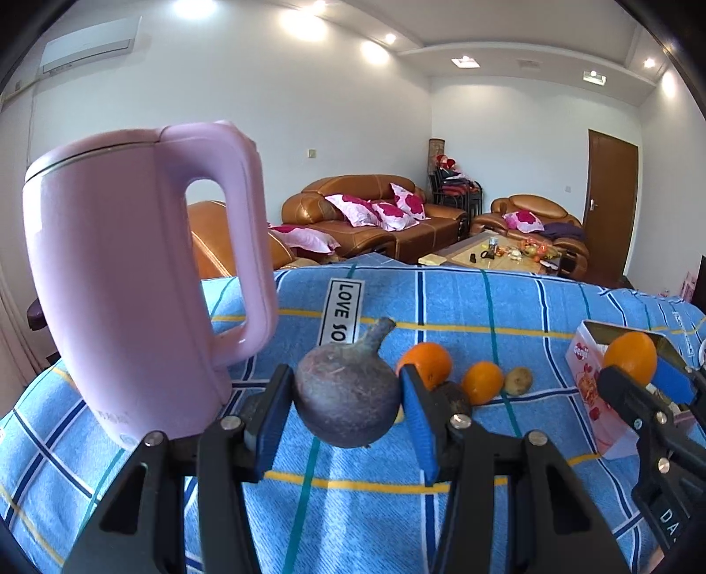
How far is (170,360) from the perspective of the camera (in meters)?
0.14

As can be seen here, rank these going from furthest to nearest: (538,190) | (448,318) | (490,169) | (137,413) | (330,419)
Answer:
(490,169)
(538,190)
(448,318)
(137,413)
(330,419)

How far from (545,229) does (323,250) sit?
2.83 meters

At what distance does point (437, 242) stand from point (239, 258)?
2652mm

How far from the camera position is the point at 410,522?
0.11 m

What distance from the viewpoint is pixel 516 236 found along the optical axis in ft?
8.02

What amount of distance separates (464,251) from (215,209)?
1.43 m

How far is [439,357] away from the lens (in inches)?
7.65

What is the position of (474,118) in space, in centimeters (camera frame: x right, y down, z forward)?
(198.7, -281.6, 309.8)

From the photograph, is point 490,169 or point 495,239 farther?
point 490,169

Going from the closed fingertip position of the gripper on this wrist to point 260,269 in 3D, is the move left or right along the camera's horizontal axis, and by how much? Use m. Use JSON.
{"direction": "left", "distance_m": 0.051}

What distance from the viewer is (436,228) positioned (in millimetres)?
2481

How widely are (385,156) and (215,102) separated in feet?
7.20

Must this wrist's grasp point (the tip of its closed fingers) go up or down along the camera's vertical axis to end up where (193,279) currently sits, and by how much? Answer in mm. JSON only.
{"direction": "up", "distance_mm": 50}

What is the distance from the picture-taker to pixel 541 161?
8.842 feet

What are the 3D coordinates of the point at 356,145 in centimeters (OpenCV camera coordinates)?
(13.1, -174.3, 264.0)

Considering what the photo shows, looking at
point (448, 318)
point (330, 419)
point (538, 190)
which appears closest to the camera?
point (330, 419)

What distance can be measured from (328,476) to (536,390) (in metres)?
0.20

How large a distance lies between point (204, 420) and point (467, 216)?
365.6 centimetres

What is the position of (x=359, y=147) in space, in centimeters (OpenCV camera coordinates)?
(16.7, -173.7, 268.6)

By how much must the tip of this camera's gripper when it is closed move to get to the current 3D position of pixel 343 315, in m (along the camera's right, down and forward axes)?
(-0.002, -0.022, 0.128)

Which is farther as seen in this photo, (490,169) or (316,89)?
(490,169)

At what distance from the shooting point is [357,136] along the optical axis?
260.7cm

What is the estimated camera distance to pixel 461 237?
305.2 centimetres

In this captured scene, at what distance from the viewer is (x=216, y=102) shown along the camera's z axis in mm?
1473

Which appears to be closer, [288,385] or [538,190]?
[288,385]

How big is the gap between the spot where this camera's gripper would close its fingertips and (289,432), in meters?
0.08
